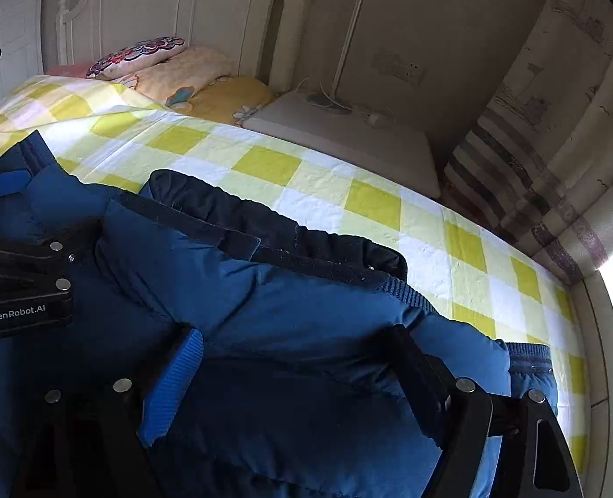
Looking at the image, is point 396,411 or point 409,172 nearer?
point 396,411

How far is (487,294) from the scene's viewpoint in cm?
22.4

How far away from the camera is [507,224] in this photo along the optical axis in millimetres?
484

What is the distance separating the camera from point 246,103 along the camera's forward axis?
28.02 inches

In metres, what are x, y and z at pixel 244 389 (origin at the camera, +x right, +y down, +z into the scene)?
(-0.025, 0.056, 0.096)

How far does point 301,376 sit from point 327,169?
0.228 metres

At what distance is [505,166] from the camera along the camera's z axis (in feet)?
1.751

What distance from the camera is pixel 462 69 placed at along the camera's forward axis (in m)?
0.652

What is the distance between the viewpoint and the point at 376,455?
82 mm

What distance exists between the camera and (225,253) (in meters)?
0.119

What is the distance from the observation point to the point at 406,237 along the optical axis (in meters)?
0.244

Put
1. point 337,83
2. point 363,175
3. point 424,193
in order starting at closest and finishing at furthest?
point 363,175
point 424,193
point 337,83

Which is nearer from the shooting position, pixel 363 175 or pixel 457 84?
pixel 363 175

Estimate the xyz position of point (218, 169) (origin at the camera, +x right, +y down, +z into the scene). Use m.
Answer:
(-0.084, -0.078, 0.245)

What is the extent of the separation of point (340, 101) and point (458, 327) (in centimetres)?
90.3

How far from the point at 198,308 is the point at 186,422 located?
48 millimetres

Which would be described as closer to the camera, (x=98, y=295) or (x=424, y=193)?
(x=98, y=295)

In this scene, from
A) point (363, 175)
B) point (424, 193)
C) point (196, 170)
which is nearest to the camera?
point (196, 170)

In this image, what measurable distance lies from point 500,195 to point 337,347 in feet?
2.331

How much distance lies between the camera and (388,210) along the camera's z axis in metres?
0.264

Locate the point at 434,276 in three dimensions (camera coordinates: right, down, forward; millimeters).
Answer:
(113, 23, 221)

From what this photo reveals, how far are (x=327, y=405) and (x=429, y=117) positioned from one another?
1.007m
